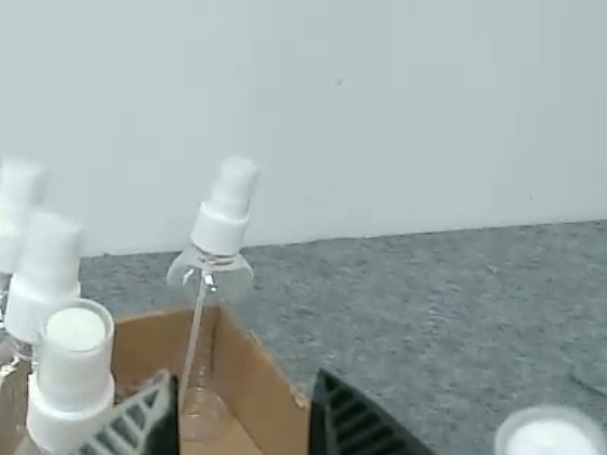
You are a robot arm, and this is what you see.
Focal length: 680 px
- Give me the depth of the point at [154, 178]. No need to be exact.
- 21 inches.
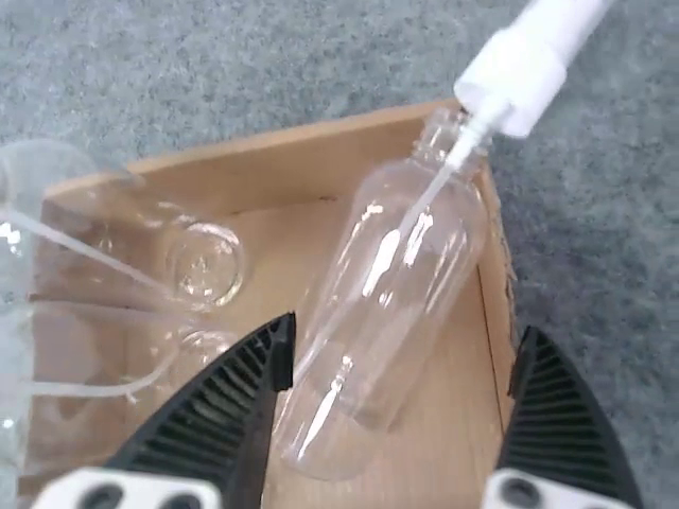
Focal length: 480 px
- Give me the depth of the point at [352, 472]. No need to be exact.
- 7 inches.
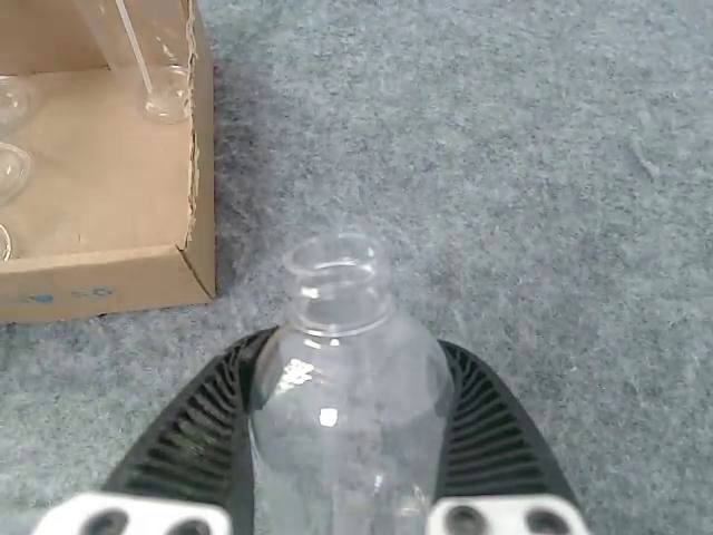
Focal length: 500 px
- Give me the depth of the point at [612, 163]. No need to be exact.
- 10 inches.
